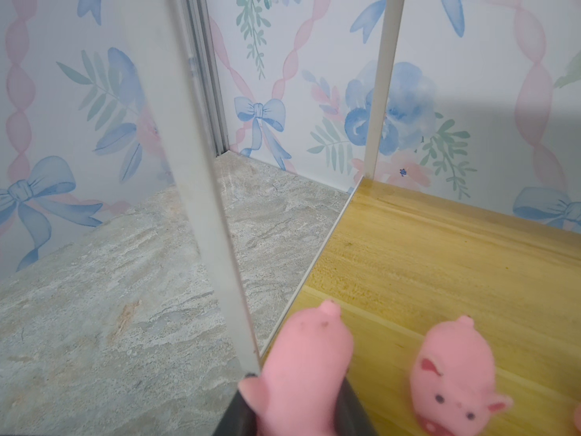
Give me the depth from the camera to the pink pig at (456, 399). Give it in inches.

4.1 in.

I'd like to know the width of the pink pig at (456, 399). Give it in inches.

1.4 in.

